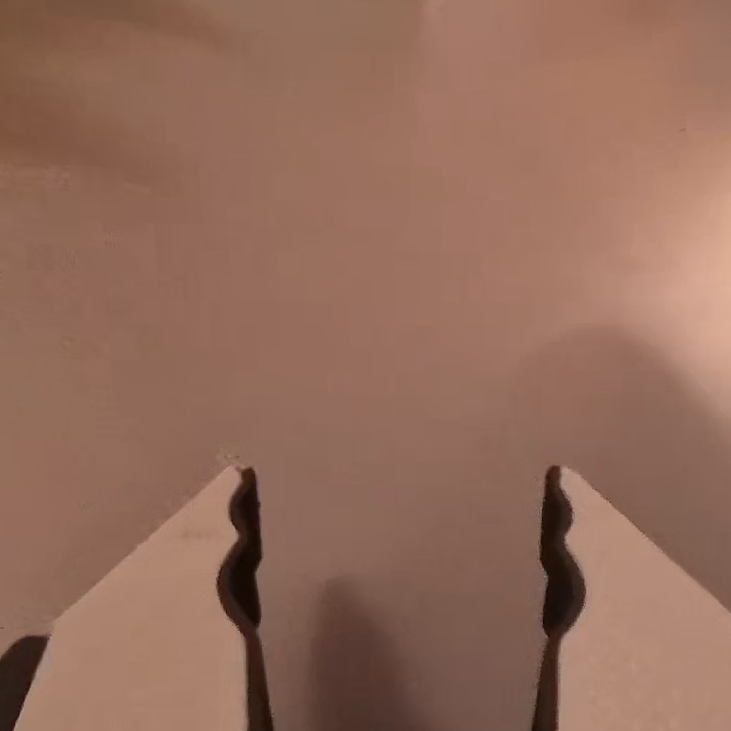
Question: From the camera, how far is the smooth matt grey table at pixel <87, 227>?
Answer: About 0.23 metres

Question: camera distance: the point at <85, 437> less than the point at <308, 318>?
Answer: Yes

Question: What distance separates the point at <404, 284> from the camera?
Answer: About 0.25 metres

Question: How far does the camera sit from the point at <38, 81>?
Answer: About 0.26 metres

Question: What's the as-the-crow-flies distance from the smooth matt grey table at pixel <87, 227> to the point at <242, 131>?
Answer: About 0.06 metres

